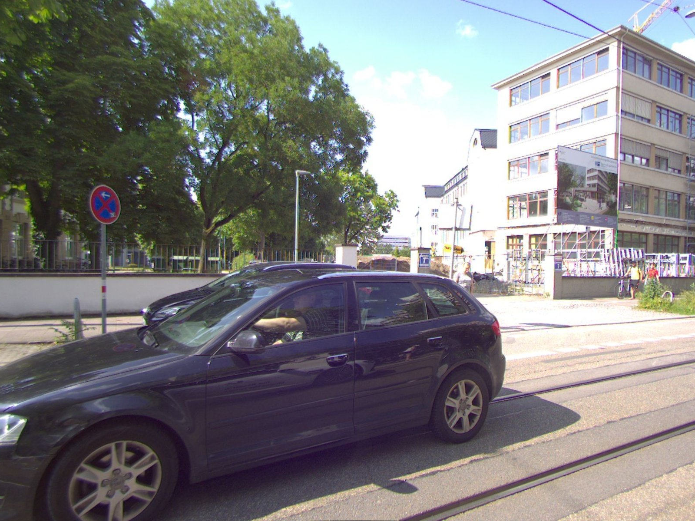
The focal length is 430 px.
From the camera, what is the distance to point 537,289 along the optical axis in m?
20.6

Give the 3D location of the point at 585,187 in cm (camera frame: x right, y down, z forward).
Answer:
(1180, -347, 2085)

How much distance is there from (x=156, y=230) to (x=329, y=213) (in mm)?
7408

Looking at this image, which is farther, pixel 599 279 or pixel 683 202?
pixel 683 202

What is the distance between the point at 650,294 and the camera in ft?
54.2

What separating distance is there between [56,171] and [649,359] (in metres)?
21.8

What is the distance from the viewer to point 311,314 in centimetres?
342

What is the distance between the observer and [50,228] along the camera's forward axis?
19.4 metres

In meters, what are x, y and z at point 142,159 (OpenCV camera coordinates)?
(-7.65, -3.63, 16.31)

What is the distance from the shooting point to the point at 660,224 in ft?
132

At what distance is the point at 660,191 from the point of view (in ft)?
134

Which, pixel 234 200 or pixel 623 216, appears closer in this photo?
pixel 234 200

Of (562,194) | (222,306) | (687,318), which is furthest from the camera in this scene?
(562,194)

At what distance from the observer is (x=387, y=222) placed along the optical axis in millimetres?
42582

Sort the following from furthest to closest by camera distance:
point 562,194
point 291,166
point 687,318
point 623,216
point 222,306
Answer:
point 623,216 → point 562,194 → point 291,166 → point 687,318 → point 222,306

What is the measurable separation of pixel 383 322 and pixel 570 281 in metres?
18.0

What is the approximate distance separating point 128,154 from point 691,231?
51.3m

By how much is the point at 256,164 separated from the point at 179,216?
4.32 meters

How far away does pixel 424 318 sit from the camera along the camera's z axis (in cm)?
367

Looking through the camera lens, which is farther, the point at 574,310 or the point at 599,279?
the point at 599,279

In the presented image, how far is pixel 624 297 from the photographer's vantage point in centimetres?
1862

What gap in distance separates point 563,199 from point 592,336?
13.2 meters

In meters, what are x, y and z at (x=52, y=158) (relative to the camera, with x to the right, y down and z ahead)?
(-12.62, -4.19, 18.79)
